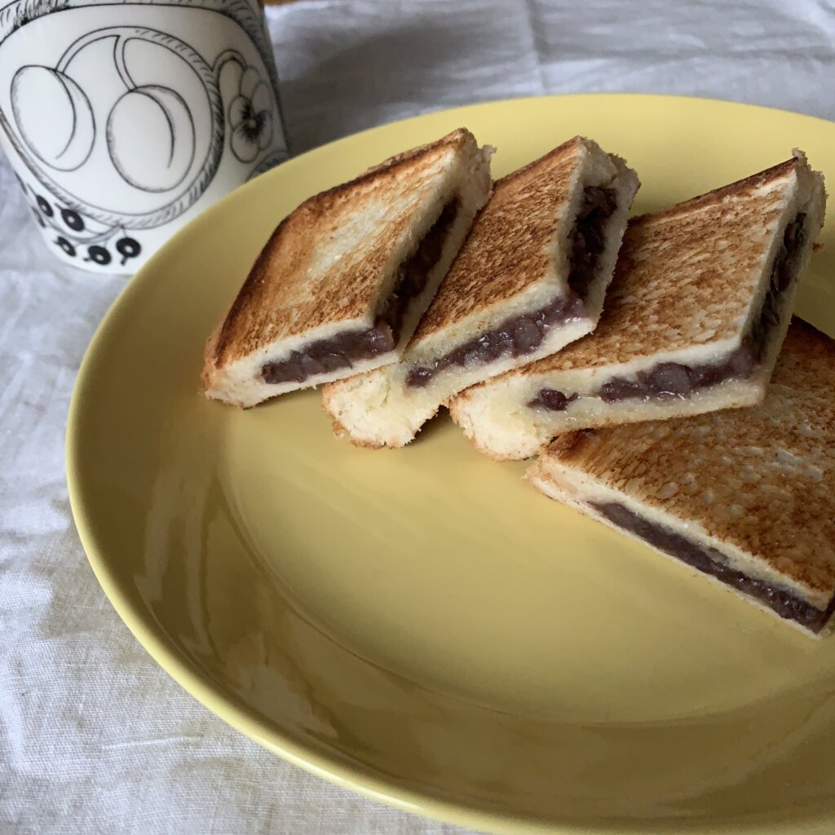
Prompt: Length of the straight line joining the point at (223, 454) and the toasted sandwich @ (670, 319)? Roughly is fine. Use a full sentence.
Response: The point at (223, 454) and the toasted sandwich @ (670, 319) sit about 4 inches from each other.

Prompt: How far does the toasted sandwich @ (670, 319) lie from the point of view of this shot? Roughly is fine. Use a full sentence.
Response: Seen from the camera, the toasted sandwich @ (670, 319) lies at a depth of 11 inches.

Prompt: What's the depth of the point at (223, 454) in this frame? Roughly is fine. Use a full sentence.
Response: The point at (223, 454) appears at a camera distance of 12 inches.

Prompt: Need depth of the point at (85, 477) from the camera. Roughly is fine. Use a full sentence.
Response: The point at (85, 477) appears at a camera distance of 11 inches.

